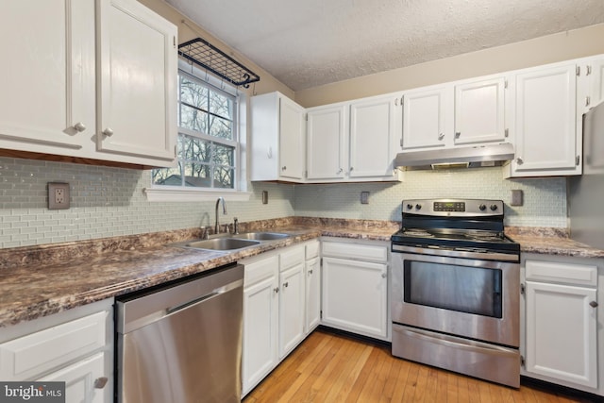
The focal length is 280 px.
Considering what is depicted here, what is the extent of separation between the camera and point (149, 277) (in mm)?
1053

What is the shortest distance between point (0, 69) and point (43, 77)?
11 centimetres

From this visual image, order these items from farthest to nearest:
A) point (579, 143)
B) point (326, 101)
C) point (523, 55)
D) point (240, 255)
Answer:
point (326, 101) → point (523, 55) → point (579, 143) → point (240, 255)

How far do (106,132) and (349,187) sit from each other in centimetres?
222

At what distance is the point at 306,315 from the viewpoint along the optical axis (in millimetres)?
2264

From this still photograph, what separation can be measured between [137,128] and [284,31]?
54.8 inches

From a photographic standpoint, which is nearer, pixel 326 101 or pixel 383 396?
pixel 383 396

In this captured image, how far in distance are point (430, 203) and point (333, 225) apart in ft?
3.31

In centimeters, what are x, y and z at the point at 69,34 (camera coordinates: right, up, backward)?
(-91, 65, -108)

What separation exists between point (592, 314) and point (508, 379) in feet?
2.08

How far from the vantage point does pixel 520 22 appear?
199 centimetres

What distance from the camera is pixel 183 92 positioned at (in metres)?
2.04

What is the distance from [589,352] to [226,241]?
7.82 feet

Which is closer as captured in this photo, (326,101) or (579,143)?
(579,143)

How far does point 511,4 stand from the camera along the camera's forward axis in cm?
181

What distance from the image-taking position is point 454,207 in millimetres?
2344

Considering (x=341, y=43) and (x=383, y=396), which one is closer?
(x=383, y=396)

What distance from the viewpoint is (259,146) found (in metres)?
2.53

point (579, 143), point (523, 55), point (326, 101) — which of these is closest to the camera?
point (579, 143)

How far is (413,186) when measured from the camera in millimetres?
2629

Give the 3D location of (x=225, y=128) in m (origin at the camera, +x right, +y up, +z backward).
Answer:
(-0.68, 0.65, -2.45)

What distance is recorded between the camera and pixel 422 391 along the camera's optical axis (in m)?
1.75

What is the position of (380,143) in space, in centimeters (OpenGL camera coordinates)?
(71, 52, -248)
